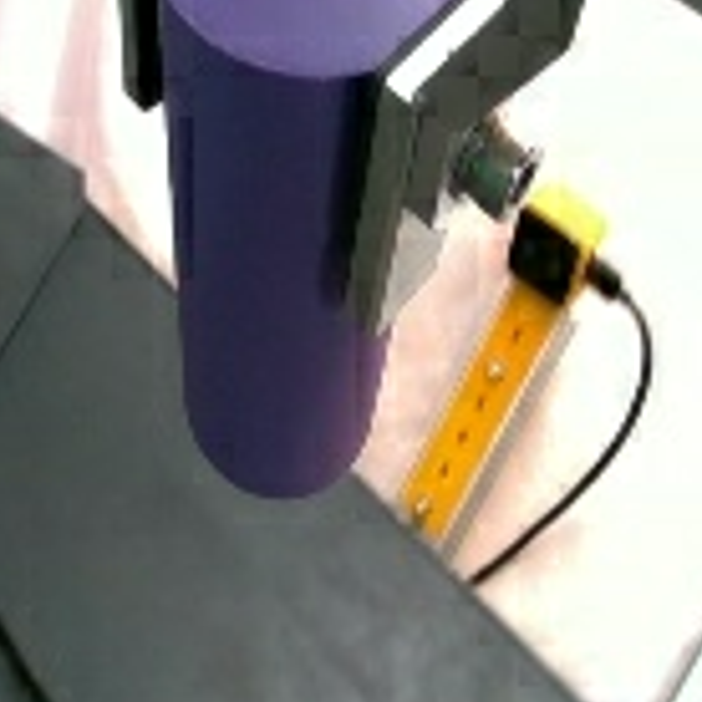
> Does the surface at x=419, y=694 lie beyond 50 centimetres of the camera? Format: JSON
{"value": false}
> Let me know whether the surface at x=246, y=643 is farther from the camera than 87 centimetres. Format: JSON
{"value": false}
> i need the depth for the surface at x=353, y=195
Report lengths in cm. Format: JSON
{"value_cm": 12.3}
> Which is at less depth: the surface at x=480, y=78 or the surface at x=307, y=674? Format: JSON
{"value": "surface at x=480, y=78"}
> When you look at this photo, can you tell me which of the two, the surface at x=358, y=180 or the surface at x=38, y=440, is positioned farther away from the camera that took it? Format: JSON
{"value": "surface at x=38, y=440"}
> Give the 3D distance separating the surface at x=307, y=674 and the surface at x=353, y=195. Report lengths in cm. Format: JSON
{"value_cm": 32.4}
